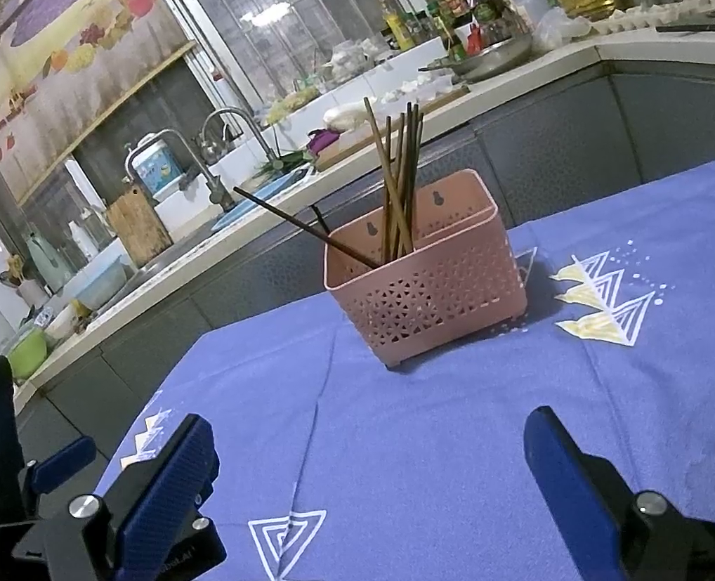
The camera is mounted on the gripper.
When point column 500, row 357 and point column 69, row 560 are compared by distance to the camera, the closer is point column 69, row 560.
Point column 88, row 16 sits 1141 mm from the camera.
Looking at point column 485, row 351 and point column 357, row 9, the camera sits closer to point column 485, row 351.
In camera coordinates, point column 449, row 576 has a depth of 220 mm.
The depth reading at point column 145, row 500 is 77 mm.
